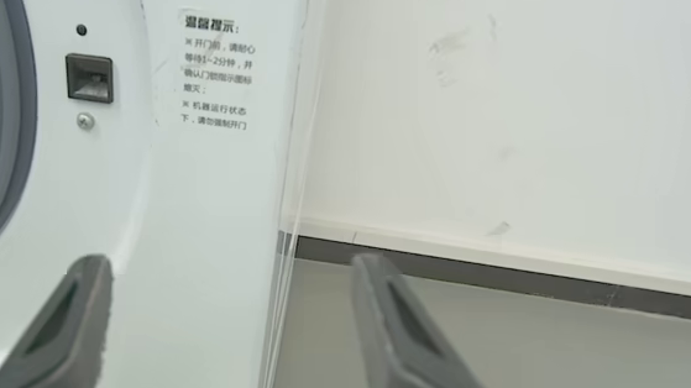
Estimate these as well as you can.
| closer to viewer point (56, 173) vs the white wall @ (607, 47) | Point (56, 173). |
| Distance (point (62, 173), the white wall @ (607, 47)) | 72.4 cm. |
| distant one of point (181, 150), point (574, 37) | Point (574, 37). |
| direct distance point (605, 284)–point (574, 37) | 38.3 cm. |
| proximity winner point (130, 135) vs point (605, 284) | Point (130, 135). |
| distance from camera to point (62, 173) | 30.2 cm. |
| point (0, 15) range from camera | 26.2 cm. |
